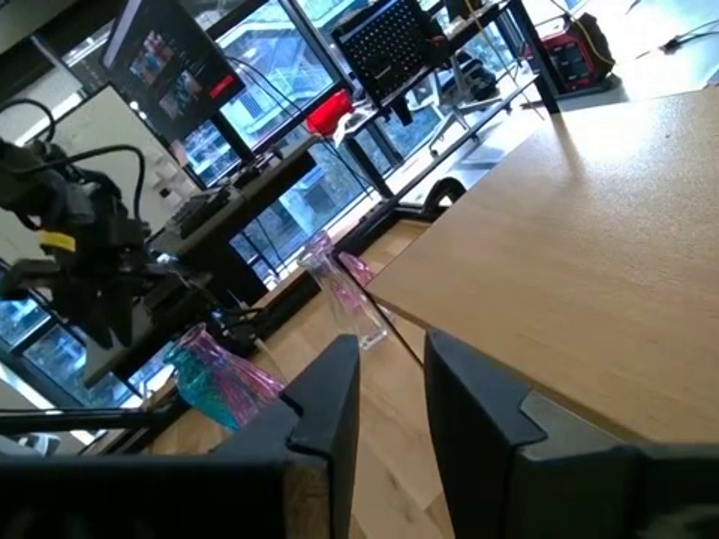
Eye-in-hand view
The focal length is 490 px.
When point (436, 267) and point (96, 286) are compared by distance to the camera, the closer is point (436, 267).
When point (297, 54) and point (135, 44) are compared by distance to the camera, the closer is point (135, 44).
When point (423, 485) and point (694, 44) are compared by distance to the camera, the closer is point (423, 485).
